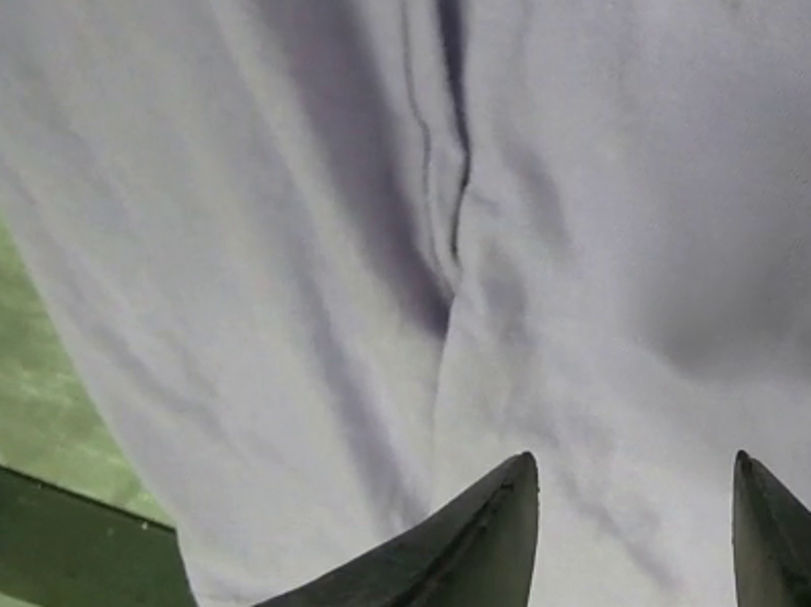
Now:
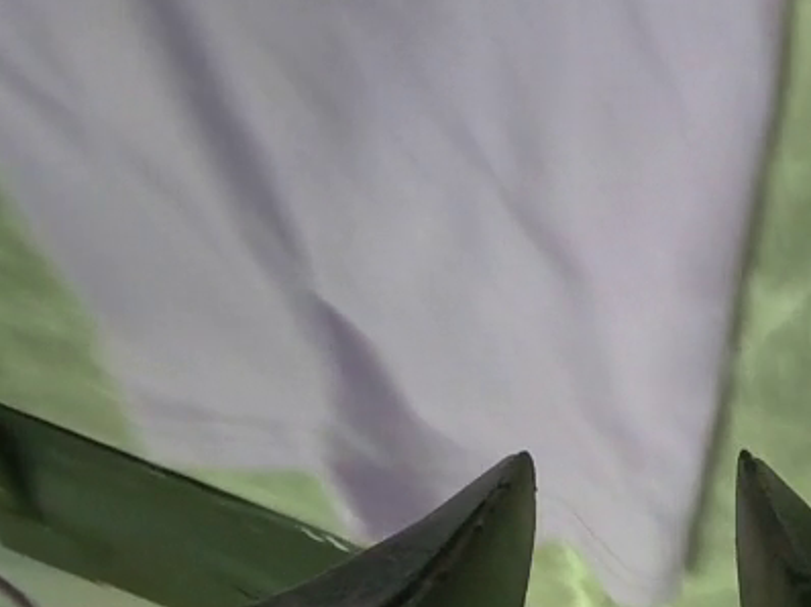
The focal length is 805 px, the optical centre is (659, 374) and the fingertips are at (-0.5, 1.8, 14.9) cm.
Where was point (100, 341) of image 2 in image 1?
[112, 414]
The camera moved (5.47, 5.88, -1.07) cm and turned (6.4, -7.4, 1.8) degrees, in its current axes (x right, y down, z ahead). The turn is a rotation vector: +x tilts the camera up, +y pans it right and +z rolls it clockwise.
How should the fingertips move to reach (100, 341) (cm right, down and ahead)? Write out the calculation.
In image 1: (112, 414)
Lens distortion: small
With the camera's turn undone = (112, 414) rotated by (-6.4, 7.4, -1.8) degrees = (250, 513)
Parallax in y = 513 − 341 = 172 px
Pixels from centre = 513 − 374 = 139 px
Depth = (focal length × move down − pixels from centre × move ahead) / parallax = (805 × 5.88 − 139 × (-1.07)) / 172 = (4733.4 − (-148.73)) / 172 = 4882.13 / 172 = 28.4 cm
Right of the camera ≈ -20.0 cm
Down from the camera ≈ -1.2 cm
From the fingertips = (right, down, depth) − fingertips = (-20.0, -1.2, 28.4) − (-0.5, 1.8, 14.9) = (-19.5, -3.0, 13.5) cm
Would closing now pinch that exact spot? no
